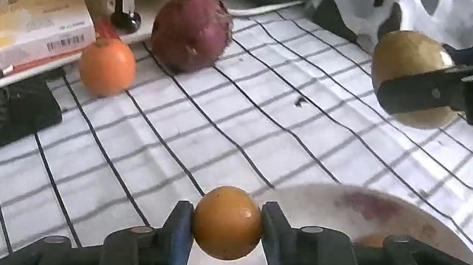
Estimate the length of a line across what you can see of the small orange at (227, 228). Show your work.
Actual span ≈ 2.7 cm
Opposite edges: (227, 186), (227, 260)
Span in the image = 260 - 186 = 74 px
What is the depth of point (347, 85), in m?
0.387
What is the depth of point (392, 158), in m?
0.311
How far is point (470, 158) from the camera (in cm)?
31.7
